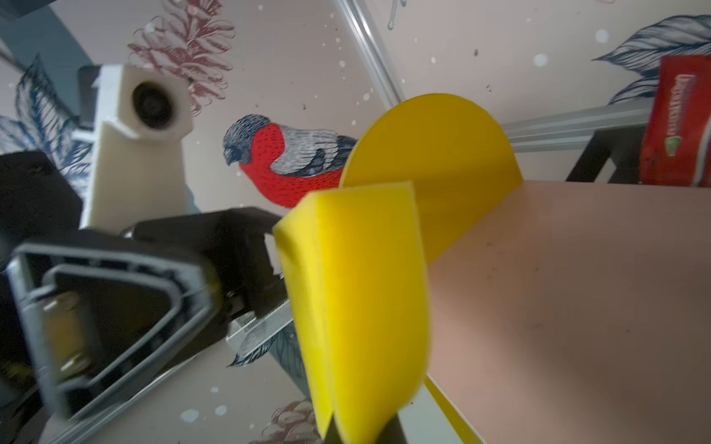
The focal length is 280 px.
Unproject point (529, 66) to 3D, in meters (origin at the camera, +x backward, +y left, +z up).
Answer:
(-0.365, -0.232, 0.193)

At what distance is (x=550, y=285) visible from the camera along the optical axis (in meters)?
0.176

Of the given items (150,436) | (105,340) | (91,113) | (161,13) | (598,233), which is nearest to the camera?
(105,340)

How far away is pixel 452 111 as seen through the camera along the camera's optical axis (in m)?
0.252

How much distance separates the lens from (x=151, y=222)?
14.4 centimetres

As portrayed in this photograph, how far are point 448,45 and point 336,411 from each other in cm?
52.2

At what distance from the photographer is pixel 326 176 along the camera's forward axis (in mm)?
640

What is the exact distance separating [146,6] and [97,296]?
0.603m

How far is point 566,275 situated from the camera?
0.175m

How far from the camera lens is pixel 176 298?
93 millimetres

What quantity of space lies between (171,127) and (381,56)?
21.67 inches

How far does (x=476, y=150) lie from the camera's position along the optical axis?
26.7 centimetres

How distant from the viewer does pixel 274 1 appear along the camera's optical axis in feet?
1.810

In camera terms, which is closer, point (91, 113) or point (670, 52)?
point (91, 113)

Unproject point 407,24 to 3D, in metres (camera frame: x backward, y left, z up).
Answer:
(-0.503, -0.095, 0.334)

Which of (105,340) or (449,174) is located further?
(449,174)

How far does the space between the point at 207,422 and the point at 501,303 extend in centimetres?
72.8

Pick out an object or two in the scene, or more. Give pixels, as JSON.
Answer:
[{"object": "yellow sponge", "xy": [355, 296]}]
